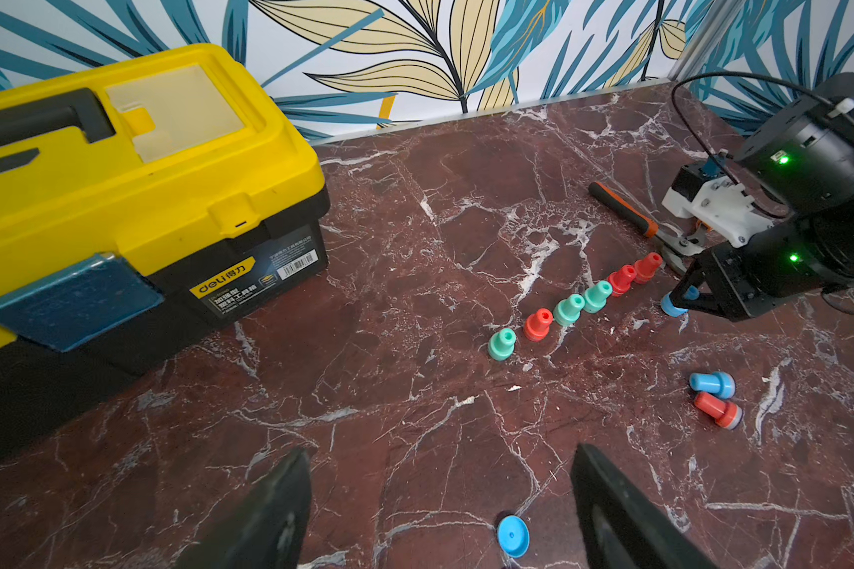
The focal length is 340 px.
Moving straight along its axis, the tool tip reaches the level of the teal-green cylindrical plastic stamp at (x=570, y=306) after 25 centimeters.
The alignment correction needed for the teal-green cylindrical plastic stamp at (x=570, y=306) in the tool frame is 14 centimeters right and 12 centimeters down.
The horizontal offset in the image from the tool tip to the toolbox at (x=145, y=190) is 19 centimeters left.
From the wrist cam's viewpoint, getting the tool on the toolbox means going up.
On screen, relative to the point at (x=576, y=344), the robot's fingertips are lower.
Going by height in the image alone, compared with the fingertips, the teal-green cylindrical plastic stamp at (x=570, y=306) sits higher.
